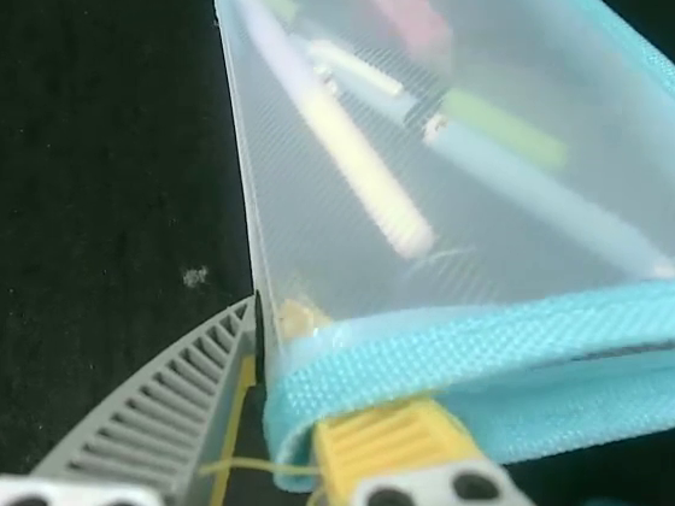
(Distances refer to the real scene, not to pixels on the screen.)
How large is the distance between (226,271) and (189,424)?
15.0 cm

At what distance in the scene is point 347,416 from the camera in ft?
0.309

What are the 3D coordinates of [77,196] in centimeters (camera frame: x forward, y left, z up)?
(23.9, 11.5, 2.5)

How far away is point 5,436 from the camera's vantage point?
235mm

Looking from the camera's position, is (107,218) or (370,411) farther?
(107,218)

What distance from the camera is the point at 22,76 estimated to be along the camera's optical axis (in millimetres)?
237

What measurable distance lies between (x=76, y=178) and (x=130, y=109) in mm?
39

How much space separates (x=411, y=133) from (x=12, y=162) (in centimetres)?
17.5

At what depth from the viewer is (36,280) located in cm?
23.9

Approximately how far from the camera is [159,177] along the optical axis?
0.239 metres

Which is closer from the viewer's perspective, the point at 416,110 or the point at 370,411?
the point at 370,411

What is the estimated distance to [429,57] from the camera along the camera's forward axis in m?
0.215

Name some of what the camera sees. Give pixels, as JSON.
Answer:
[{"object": "pouch", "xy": [465, 205]}, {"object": "teal zipper tape", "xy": [489, 342]}]

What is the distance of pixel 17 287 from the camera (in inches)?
9.40

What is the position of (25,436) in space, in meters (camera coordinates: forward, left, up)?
(0.236, 0.134, -0.079)

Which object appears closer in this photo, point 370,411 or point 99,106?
point 370,411

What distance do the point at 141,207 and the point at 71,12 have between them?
92mm

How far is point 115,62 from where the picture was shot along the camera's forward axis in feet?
0.781
